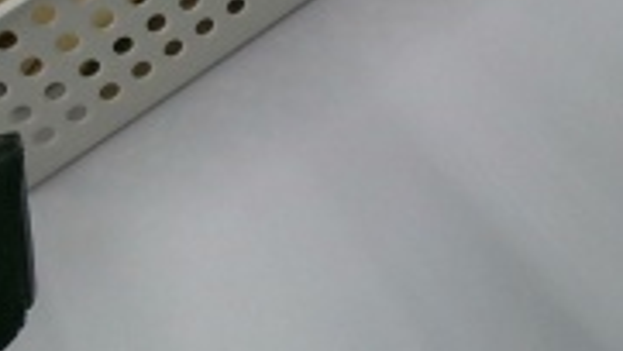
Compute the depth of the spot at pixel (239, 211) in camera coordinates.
about 0.276 m
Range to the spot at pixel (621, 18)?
about 0.268 m
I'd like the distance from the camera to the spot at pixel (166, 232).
about 0.280 m
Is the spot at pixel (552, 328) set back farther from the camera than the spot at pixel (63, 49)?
no
